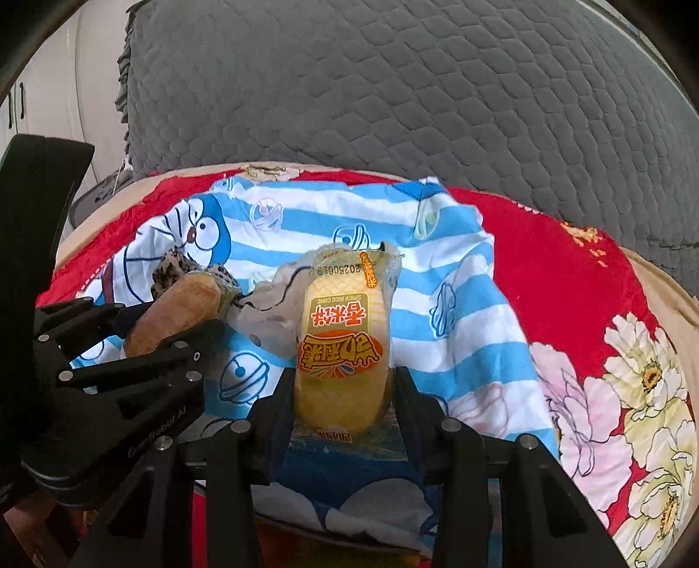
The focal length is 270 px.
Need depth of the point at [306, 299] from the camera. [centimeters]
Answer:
12.4 centimeters
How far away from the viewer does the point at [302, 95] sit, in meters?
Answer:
0.363 meters
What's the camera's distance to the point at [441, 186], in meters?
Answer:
0.188 meters
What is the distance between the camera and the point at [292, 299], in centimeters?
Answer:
14.3 centimeters
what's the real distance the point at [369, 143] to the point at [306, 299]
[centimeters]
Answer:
39.6 centimeters
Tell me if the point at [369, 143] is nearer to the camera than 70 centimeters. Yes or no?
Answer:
yes
